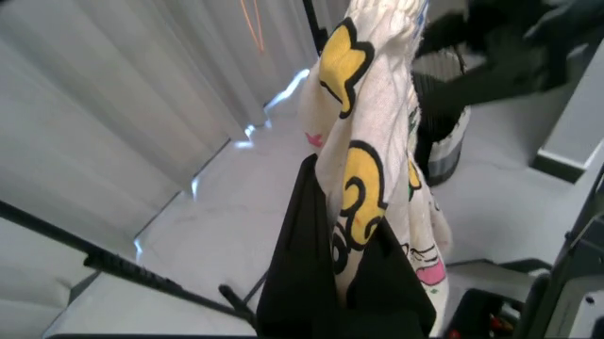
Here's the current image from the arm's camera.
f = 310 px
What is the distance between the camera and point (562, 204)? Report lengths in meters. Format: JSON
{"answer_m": 1.070}

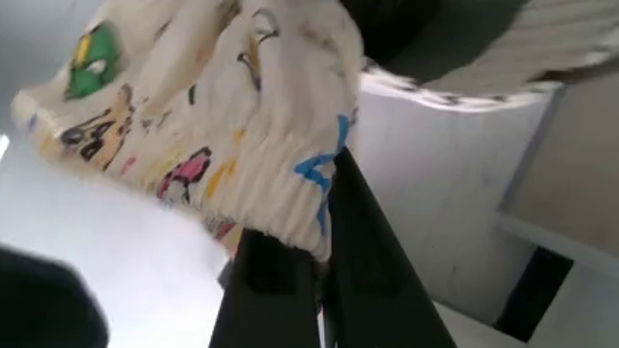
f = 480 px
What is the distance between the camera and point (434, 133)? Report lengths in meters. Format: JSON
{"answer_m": 0.988}

